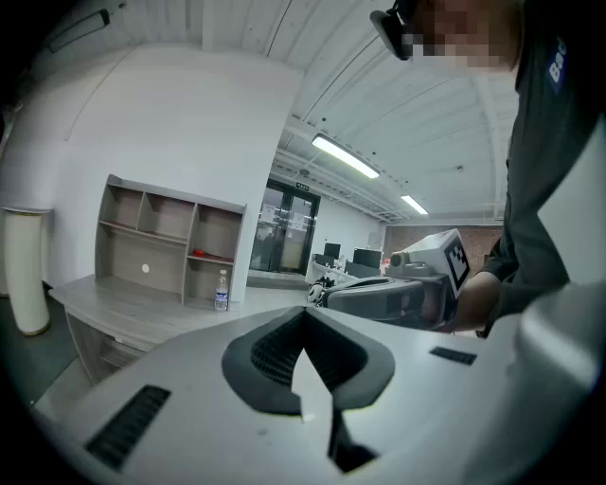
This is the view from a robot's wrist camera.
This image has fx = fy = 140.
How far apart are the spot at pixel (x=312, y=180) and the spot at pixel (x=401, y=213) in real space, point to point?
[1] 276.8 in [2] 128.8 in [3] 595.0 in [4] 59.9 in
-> [2]
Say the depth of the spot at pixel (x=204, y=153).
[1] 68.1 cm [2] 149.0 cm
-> [1]
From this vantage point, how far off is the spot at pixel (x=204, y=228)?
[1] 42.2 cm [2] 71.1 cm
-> [2]
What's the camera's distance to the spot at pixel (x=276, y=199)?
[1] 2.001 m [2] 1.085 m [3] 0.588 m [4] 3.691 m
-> [4]
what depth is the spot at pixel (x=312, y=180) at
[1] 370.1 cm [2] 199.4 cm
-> [1]
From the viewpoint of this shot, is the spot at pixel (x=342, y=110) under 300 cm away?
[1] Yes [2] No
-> [1]
